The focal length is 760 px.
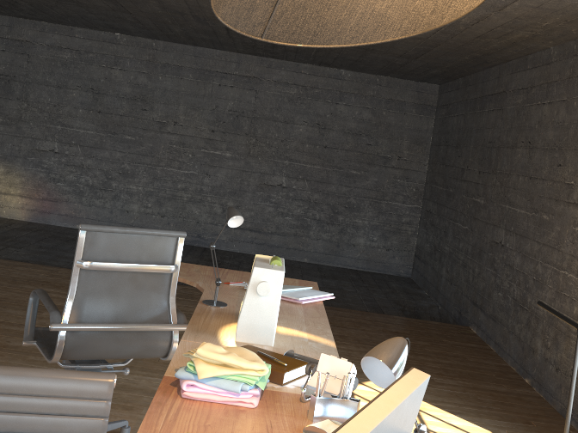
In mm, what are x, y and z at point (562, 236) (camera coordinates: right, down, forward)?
(1889, 139, 5238)

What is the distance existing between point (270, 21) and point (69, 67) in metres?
9.25

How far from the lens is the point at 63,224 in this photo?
1007 centimetres

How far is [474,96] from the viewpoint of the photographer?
808 cm

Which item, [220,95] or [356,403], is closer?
[356,403]

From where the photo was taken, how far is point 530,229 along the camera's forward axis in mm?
5897

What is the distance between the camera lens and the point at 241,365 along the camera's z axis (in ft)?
6.89

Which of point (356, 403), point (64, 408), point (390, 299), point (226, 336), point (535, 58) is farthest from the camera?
point (390, 299)

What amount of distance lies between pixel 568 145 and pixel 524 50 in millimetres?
1253

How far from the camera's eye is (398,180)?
10095 mm

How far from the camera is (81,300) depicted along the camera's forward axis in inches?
120

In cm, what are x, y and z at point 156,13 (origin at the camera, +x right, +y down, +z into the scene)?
(-133, -201, 741)

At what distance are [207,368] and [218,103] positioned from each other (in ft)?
26.7

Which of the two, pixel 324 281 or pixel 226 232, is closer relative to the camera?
pixel 324 281

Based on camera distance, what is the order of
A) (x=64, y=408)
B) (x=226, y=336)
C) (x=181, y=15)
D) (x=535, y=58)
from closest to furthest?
(x=64, y=408) → (x=226, y=336) → (x=535, y=58) → (x=181, y=15)

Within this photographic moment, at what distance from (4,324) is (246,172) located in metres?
5.24

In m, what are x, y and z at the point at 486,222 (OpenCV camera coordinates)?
(1.84, 0.05, 7.09)

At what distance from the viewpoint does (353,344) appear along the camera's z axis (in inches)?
235

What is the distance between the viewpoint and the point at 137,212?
10.1 meters

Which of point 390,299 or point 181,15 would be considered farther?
point 390,299

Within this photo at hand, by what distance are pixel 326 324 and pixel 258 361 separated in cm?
101

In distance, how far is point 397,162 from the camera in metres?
10.1

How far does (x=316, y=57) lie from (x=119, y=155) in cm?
295
